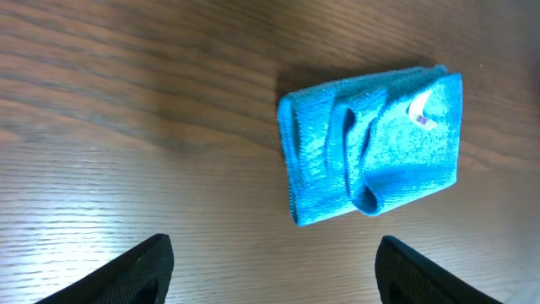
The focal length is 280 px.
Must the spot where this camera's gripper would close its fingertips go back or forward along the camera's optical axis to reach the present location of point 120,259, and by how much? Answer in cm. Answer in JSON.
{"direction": "back", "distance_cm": 2.3}

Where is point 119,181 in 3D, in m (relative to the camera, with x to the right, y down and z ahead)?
(-0.098, 0.018, 0.174)

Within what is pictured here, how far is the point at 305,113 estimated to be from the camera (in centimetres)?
18.0

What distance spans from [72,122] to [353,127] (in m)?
0.176

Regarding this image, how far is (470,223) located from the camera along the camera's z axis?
0.332 meters

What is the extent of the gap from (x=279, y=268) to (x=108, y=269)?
7.28 inches

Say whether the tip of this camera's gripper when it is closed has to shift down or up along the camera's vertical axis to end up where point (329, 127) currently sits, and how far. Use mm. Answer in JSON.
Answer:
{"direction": "up", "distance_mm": 51}

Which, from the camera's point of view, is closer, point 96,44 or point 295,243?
point 96,44

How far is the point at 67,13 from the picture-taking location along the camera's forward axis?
0.153m

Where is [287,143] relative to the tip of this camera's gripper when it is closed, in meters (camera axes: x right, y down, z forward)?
(0.012, -0.040, 0.100)

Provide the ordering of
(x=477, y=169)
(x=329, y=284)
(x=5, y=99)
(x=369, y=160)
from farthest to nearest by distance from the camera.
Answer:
(x=477, y=169)
(x=329, y=284)
(x=369, y=160)
(x=5, y=99)

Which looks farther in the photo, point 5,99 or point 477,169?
point 477,169

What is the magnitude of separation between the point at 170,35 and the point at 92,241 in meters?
0.140

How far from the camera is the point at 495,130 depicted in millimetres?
328

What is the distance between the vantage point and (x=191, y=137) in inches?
7.42

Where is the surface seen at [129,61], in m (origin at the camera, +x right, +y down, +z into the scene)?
(-0.088, -0.056, 0.167)

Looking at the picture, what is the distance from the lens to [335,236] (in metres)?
0.250

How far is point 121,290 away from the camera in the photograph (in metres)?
0.065

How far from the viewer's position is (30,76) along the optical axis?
0.150 m

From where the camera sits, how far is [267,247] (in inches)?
8.80

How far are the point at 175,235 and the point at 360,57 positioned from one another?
0.206m

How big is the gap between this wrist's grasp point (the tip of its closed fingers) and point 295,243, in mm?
147

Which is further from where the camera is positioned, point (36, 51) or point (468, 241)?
point (468, 241)

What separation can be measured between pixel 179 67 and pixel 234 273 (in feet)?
0.518

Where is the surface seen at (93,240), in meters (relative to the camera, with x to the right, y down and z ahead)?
(-0.114, 0.056, 0.173)

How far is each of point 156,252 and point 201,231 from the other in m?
0.121

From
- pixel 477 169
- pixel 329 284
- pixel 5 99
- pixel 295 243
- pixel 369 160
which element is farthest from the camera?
pixel 477 169
